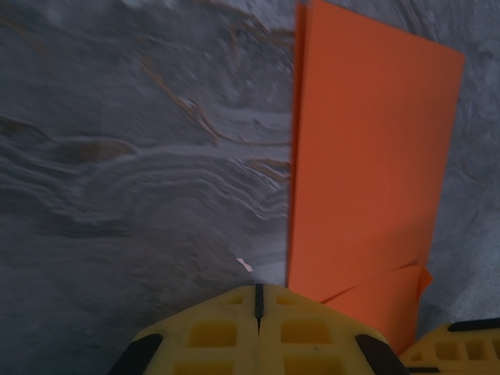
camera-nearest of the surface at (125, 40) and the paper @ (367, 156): The surface at (125, 40).
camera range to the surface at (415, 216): 5.9 inches.
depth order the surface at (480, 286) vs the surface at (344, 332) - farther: The surface at (480, 286).
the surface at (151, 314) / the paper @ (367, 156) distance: 3.7 inches.
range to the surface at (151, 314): 3.0 inches.
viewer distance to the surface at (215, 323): 2.7 inches.
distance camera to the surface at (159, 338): 2.4 inches.
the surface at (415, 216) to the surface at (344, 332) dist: 4.2 inches.
